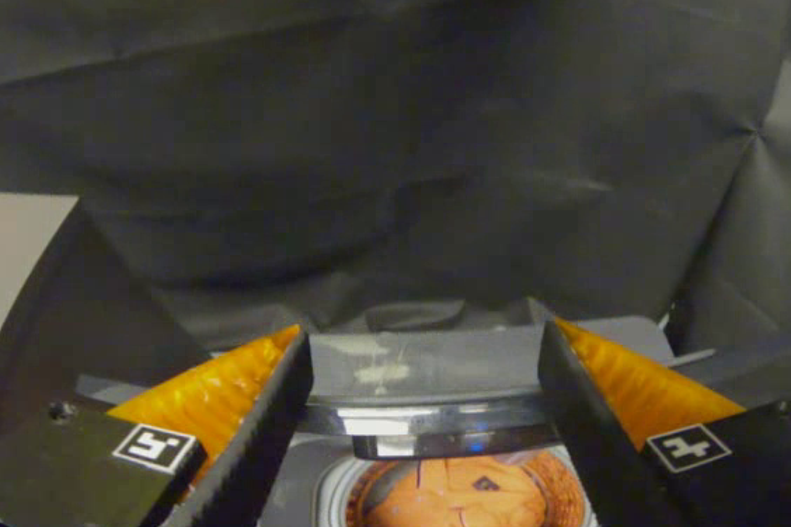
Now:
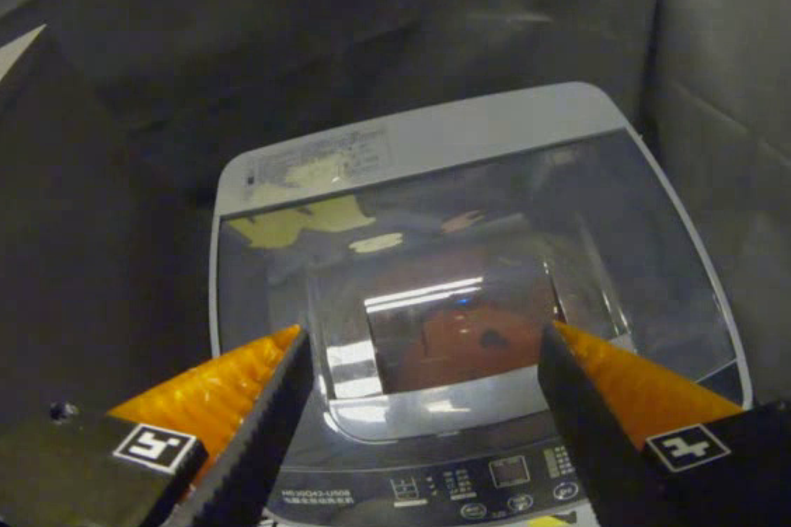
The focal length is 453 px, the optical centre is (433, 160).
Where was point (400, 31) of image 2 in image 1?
[456, 180]
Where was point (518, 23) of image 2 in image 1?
[579, 189]
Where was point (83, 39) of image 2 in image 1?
[118, 123]
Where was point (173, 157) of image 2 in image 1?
[192, 251]
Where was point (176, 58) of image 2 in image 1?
[214, 165]
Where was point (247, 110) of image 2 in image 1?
[279, 227]
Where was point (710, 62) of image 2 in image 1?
[761, 256]
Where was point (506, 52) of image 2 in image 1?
[560, 216]
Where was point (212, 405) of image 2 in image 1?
on the gripper
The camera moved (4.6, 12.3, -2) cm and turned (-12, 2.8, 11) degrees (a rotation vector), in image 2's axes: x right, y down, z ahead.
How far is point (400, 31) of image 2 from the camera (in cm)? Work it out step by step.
Same point in image 1: (456, 180)
Lens distortion: too large to triangulate
Depth by eye ≈ 68.2 cm
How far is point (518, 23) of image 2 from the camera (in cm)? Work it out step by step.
Same point in image 1: (579, 189)
Lens distortion: too large to triangulate
Depth by eye ≈ 67.6 cm
